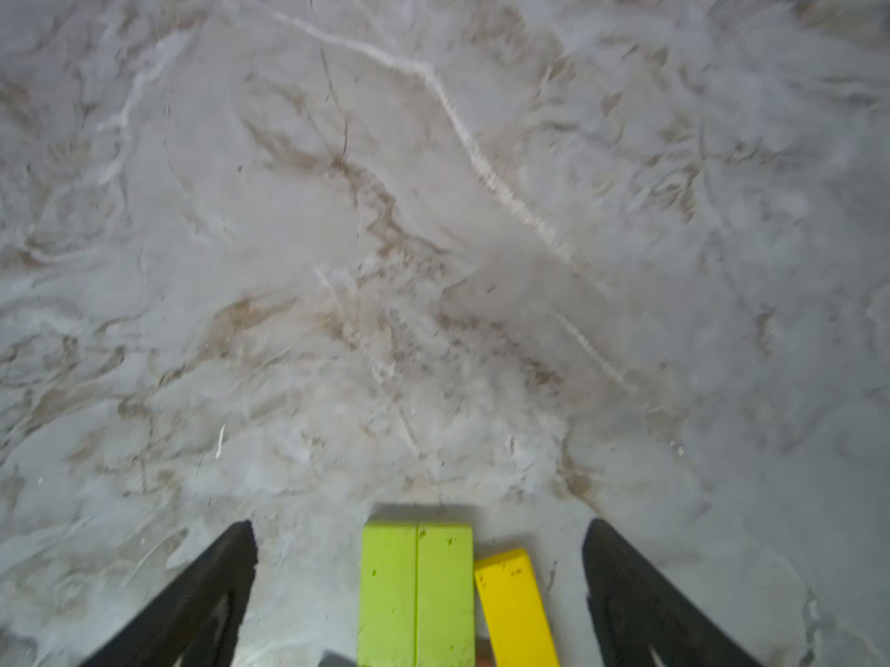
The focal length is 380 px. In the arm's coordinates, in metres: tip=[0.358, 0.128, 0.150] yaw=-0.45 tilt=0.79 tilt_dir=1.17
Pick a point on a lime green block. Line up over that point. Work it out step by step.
Lime green block: at (445, 541)
Where the gripper would land: (433, 497)
Error right in the picture ≈ 0.006 m
Error up in the picture ≈ -0.020 m
Picture right, in the arm's axes = (cos(yaw), sin(yaw)) = (cos(-0.45), sin(-0.45)) = (0.900, -0.435)
Picture up, in the arm's axes = (-sin(yaw), cos(yaw)) = (0.435, 0.900)
Move = error right · picture right + error up · picture up = 0.006 · (0.900, -0.435) + (-0.020) · (0.435, 0.900) = (-0.003, -0.021) m
Goal = tip + move = (0.358, 0.128) + (-0.003, -0.021) = (0.355, 0.107) m
Length of the move = √((-0.003)² + (-0.021)²) = 0.021 m
Lined up already (within 0.02 m)? 0.021 ≥ 0.02, so no
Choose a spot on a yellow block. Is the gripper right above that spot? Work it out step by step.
Yellow block: at (524, 616)
Where the gripper would land: (433, 497)
Error right in the picture ≈ 0.046 m
Error up in the picture ≈ -0.051 m
Picture right, in the arm's axes = (cos(yaw), sin(yaw)) = (cos(-0.45), sin(-0.45)) = (0.900, -0.435)
Picture up, in the arm's axes = (-sin(yaw), cos(yaw)) = (0.435, 0.900)
Move = error right · picture right + error up · picture up = 0.046 · (0.900, -0.435) + (-0.051) · (0.435, 0.900) = (0.019, -0.066) m
Goal = tip + move = (0.358, 0.128) + (0.019, -0.066) = (0.377, 0.062) m
Length of the move = √(0.019² + (-0.066)²) = 0.069 m
Lined up (within 0.02 m)? 0.069 ≥ 0.02, so no
